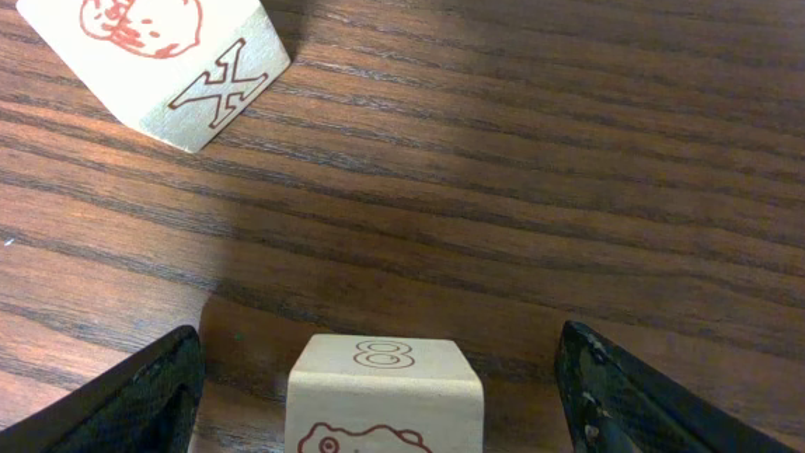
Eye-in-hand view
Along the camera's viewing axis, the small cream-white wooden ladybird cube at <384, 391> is 2.7 in out.
